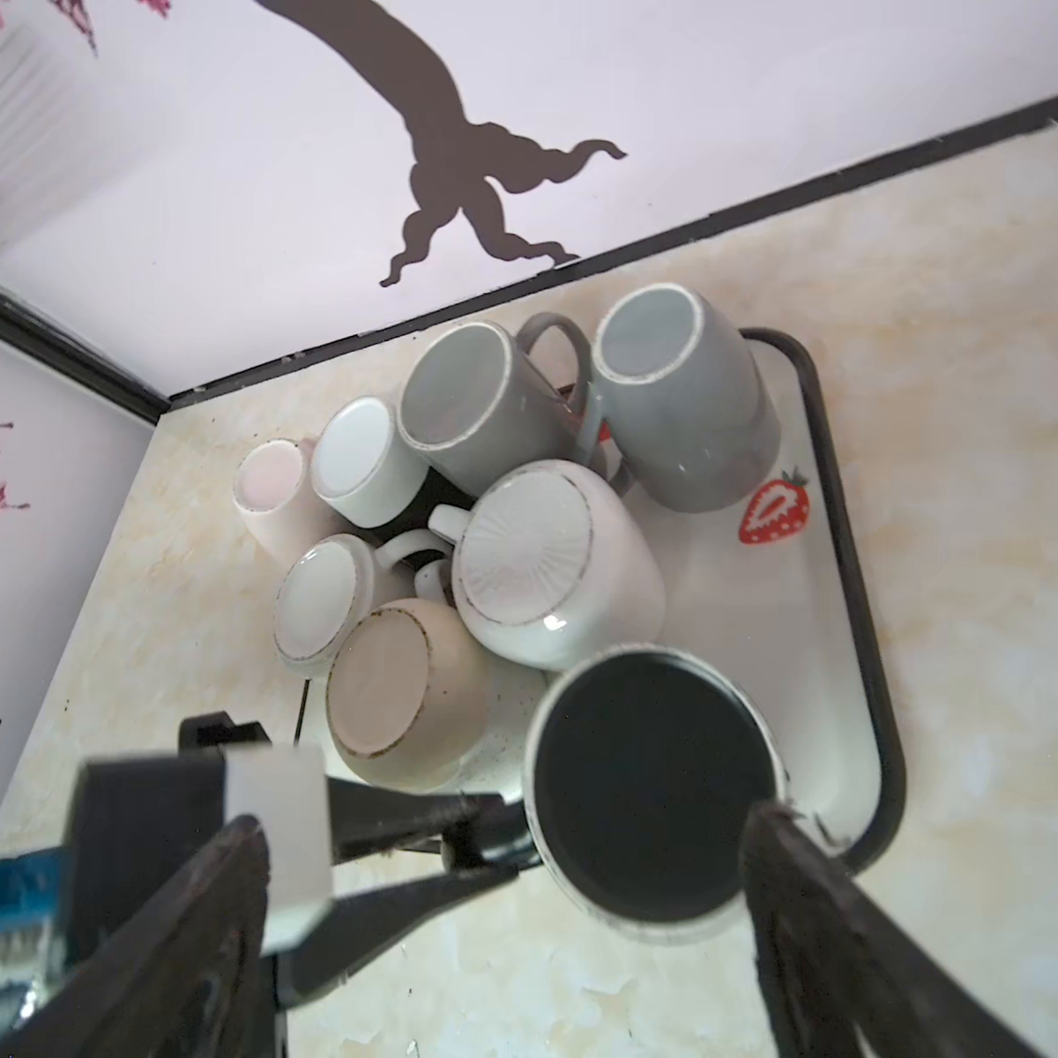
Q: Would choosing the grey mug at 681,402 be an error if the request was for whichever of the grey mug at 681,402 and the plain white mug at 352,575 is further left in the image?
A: yes
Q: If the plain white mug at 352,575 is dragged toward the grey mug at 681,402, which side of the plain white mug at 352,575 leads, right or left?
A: right
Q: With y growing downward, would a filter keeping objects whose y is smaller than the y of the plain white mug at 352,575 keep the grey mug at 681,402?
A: yes
